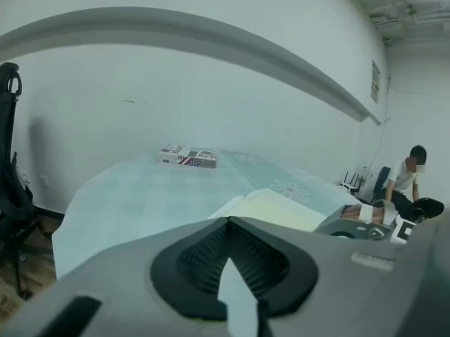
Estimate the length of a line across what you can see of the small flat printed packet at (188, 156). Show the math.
Physical size ~ 25.4 cm
Edges: (157, 153), (216, 159)
Size in the image = sqrt((216 - 157)**2 + (159 - 153)**2) = 59 px
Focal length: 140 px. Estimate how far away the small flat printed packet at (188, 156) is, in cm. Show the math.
Depth = focal length * physical size / size in the image = 140 * 25.4 / 59 = 60.3 cm
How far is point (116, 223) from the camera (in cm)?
20.8
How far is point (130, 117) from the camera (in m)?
0.712
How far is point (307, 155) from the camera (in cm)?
121.9
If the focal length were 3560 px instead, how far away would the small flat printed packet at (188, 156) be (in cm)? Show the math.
Depth = focal length * physical size / size in the image = 3560 * 25.4 / 59 = 1532.6 cm
